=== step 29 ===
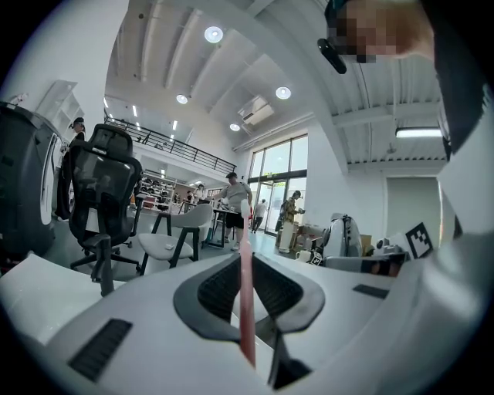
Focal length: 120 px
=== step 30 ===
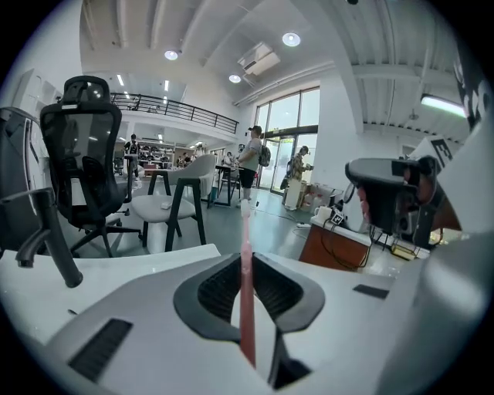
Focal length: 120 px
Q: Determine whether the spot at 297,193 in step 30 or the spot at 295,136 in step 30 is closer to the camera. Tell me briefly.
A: The spot at 297,193 in step 30, it seems.
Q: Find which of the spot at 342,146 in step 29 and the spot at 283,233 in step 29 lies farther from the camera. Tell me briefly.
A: The spot at 283,233 in step 29 is more distant.
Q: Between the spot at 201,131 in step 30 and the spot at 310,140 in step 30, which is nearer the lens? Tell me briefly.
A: The spot at 310,140 in step 30 is in front.
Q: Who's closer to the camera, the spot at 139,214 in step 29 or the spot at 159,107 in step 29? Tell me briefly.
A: It's the spot at 139,214 in step 29.
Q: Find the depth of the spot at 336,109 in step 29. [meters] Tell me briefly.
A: Estimated at 1.32 meters.
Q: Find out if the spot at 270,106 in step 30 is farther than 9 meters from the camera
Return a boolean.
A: False
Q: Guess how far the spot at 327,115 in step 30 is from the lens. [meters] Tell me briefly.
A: Maybe 2.64 meters.
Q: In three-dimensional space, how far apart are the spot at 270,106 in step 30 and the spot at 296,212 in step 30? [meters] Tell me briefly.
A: roughly 5.00 meters
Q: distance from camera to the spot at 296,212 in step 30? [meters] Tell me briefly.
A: It's roughly 2.60 meters from the lens.
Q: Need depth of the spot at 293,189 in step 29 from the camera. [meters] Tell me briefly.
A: Maybe 4.27 meters.
